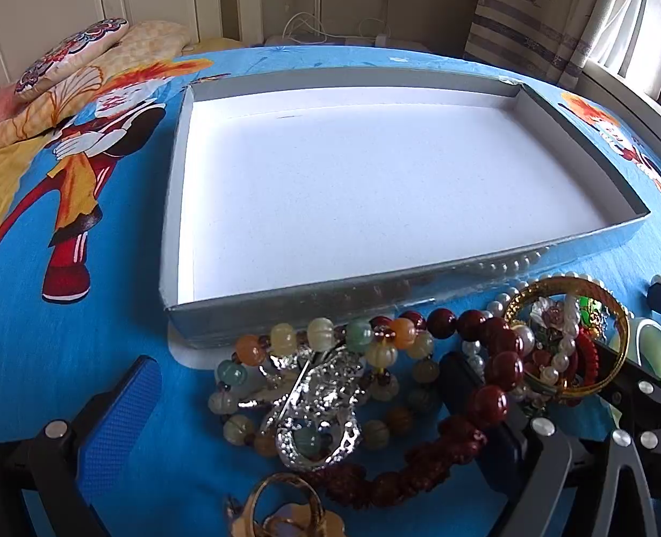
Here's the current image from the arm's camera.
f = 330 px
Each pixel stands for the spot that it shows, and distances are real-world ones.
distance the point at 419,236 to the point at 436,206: 2.6 centimetres
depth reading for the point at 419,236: 15.4 centimetres
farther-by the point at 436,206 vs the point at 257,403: 7.4 centimetres
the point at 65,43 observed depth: 50.5 centimetres
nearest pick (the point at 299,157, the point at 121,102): the point at 299,157
